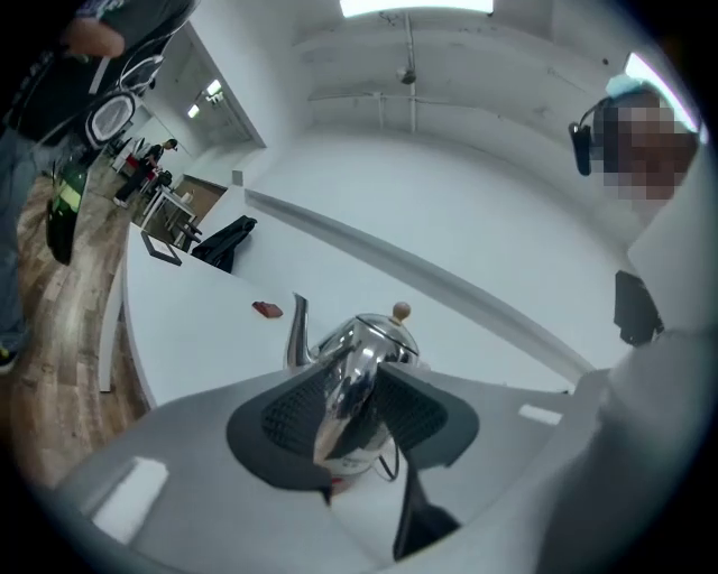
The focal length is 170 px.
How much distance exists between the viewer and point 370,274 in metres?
1.263

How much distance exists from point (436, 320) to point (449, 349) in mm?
208

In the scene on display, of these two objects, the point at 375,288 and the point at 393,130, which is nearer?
the point at 375,288

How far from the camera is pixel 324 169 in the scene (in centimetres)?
159.4

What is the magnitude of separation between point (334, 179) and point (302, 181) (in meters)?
0.396

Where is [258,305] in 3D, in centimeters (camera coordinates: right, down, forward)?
(-37.7, 8.4, 58.6)

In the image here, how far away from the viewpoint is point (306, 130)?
6.920 ft

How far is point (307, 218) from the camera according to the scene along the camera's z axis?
61.99 inches

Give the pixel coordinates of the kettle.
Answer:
(360,360)

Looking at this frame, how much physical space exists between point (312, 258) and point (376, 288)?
619 mm

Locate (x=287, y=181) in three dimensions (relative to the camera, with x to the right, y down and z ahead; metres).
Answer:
(-0.795, -1.164, 1.668)

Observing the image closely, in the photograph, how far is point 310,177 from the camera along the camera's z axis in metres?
1.596

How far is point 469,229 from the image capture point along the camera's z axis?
106.0 cm

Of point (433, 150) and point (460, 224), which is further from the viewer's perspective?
point (433, 150)

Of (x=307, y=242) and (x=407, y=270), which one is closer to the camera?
(x=407, y=270)

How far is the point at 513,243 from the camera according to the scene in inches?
37.65

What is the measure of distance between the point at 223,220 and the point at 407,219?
225.9 cm

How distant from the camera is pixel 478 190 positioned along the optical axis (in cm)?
115.5
